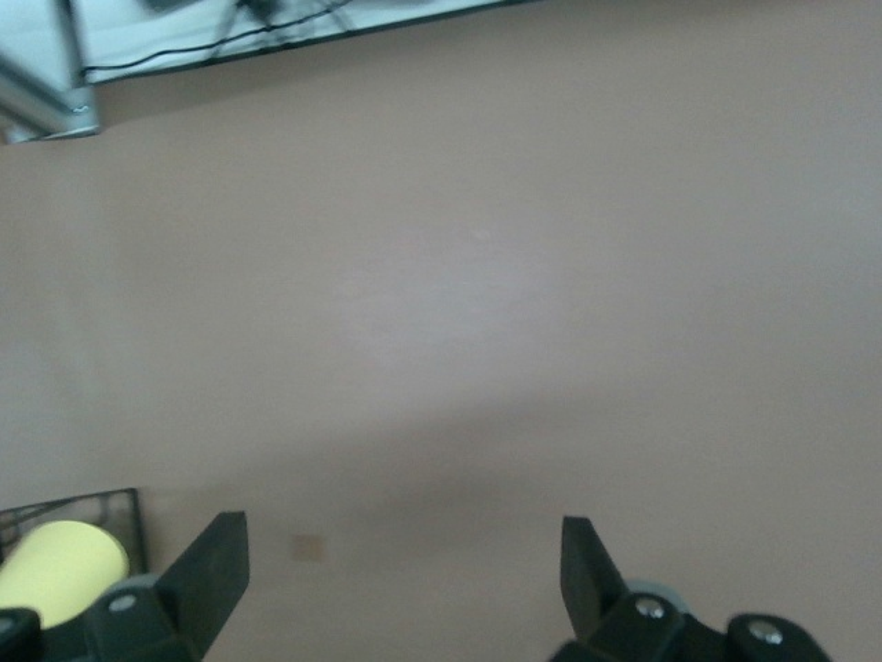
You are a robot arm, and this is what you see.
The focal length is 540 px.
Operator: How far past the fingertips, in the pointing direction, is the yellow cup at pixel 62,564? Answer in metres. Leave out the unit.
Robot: 0.194
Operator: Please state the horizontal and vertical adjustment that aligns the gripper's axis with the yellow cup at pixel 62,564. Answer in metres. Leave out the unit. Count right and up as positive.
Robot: [-0.254, -0.125]
